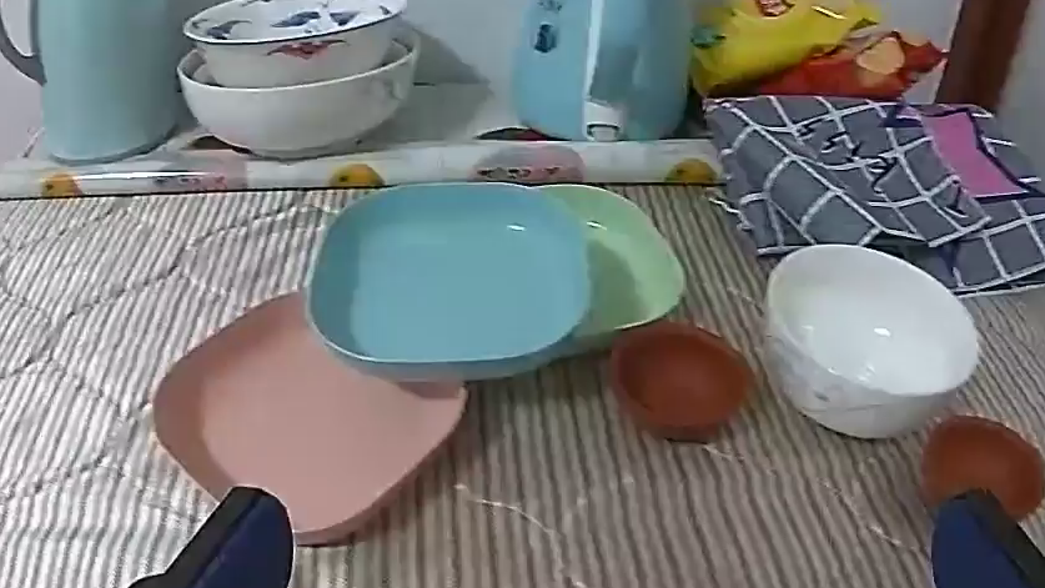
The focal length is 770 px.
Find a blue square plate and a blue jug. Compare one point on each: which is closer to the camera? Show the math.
Blue square plate: at (436, 284), depth ~ 40.7 cm
Blue jug: at (602, 53), depth ~ 50.2 cm
Compare the depths: 40.7 < 50.2
Answer: blue square plate
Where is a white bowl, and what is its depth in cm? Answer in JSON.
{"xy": [873, 346], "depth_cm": 42.7}
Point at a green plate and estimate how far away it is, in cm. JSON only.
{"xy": [637, 272], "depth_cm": 48.3}
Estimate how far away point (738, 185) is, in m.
0.537
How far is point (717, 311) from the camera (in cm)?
47.1
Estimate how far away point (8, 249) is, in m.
0.433
